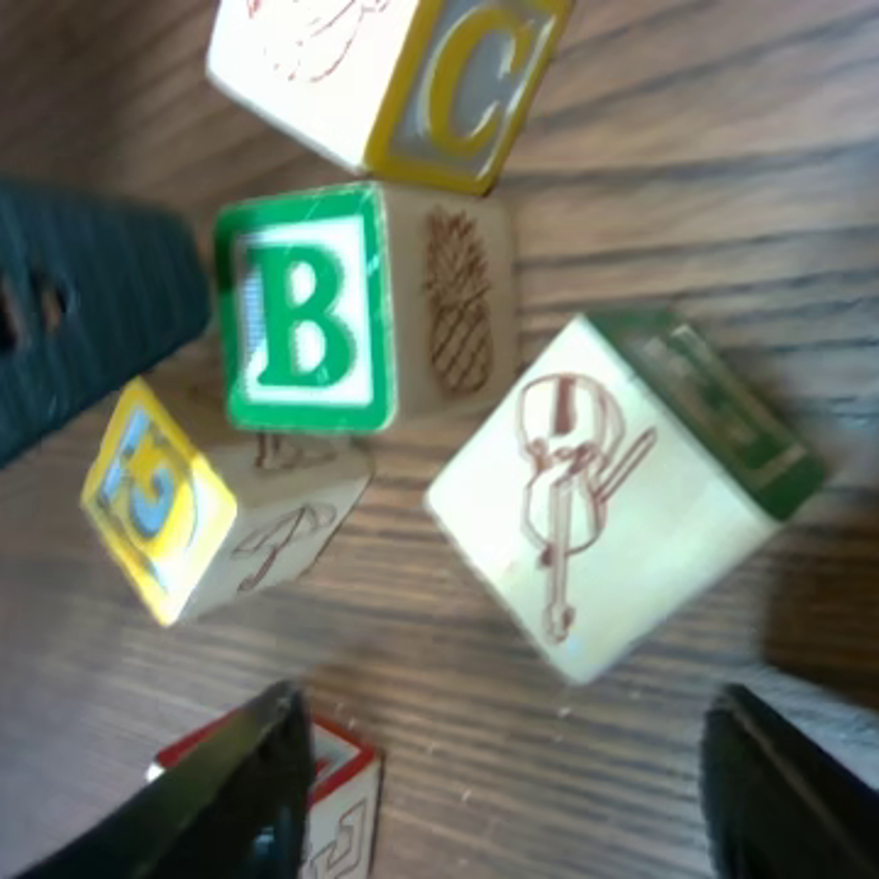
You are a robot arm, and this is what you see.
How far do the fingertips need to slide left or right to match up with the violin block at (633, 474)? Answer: right 1.3cm
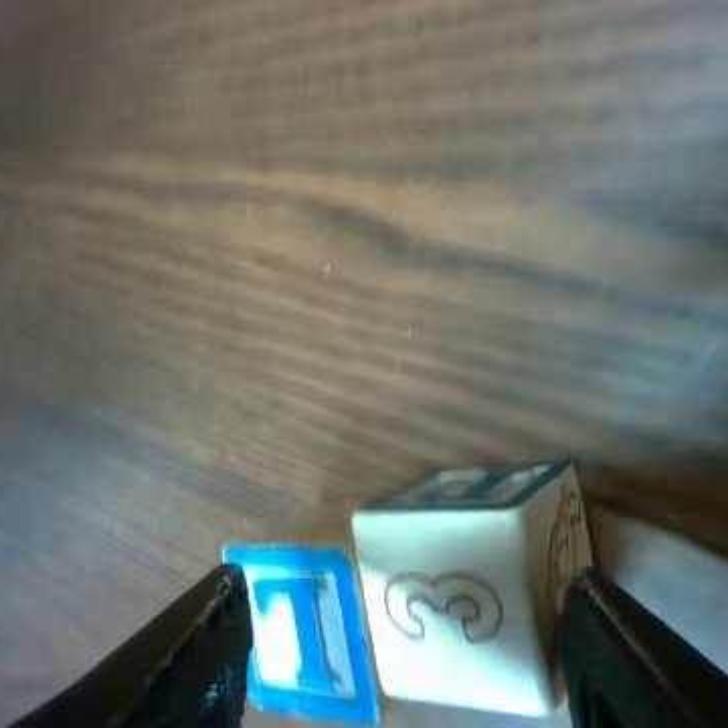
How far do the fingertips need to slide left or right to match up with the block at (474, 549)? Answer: right 1.0cm
